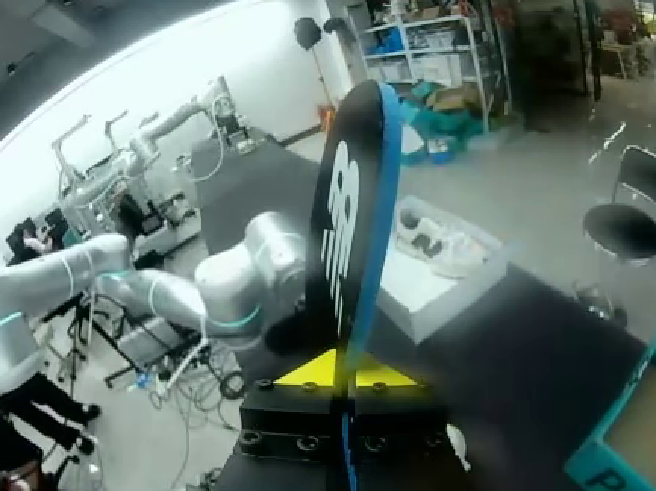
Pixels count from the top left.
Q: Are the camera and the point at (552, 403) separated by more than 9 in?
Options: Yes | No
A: Yes
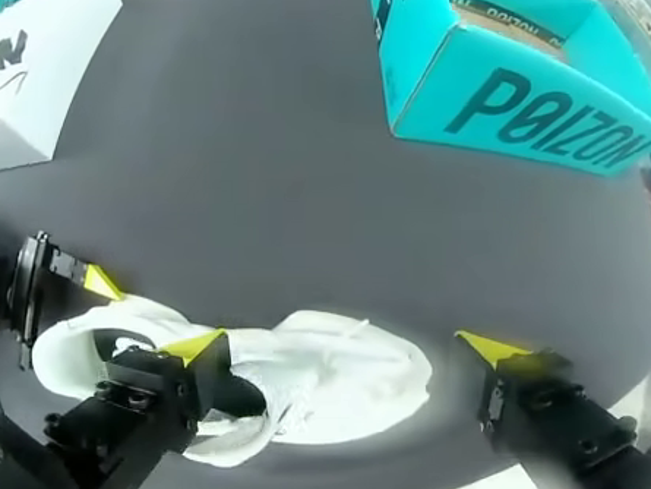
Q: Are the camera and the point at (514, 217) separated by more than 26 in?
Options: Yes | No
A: No
